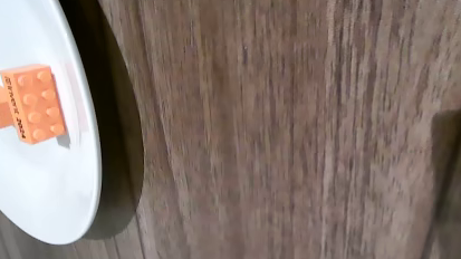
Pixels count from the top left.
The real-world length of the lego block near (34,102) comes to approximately 3 centimeters.
